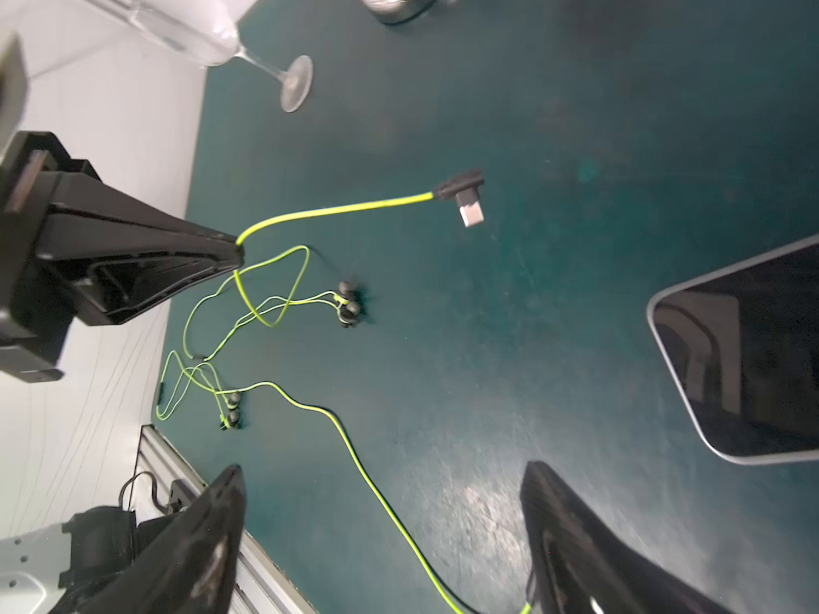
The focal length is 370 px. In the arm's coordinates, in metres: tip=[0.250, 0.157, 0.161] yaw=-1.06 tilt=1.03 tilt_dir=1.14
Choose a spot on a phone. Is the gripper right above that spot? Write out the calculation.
Phone: at (774, 334)
Spot straight below the gripper: (577, 444)
Gap right in the picture ≈ 0.084 m
Gap up in the picture ≈ 0.046 m
Picture right, in the arm's axes = (cos(yaw), sin(yaw)) = (cos(-1.06), sin(-1.06)) = (0.489, -0.872)
Picture up, in the arm's axes = (-sin(yaw), cos(yaw)) = (0.872, 0.489)
Move = gap right × picture right + gap up × picture up = 0.084 × (0.489, -0.872) + 0.046 × (0.872, 0.489) = (0.081, -0.051) m
New position = tip + move = (0.250, 0.157) + (0.081, -0.051) = (0.331, 0.106) m
Length of the move = √(0.081² + (-0.051)²) = 0.096 m
Lined up (within 0.02 m)? 0.096 ≥ 0.02, so no
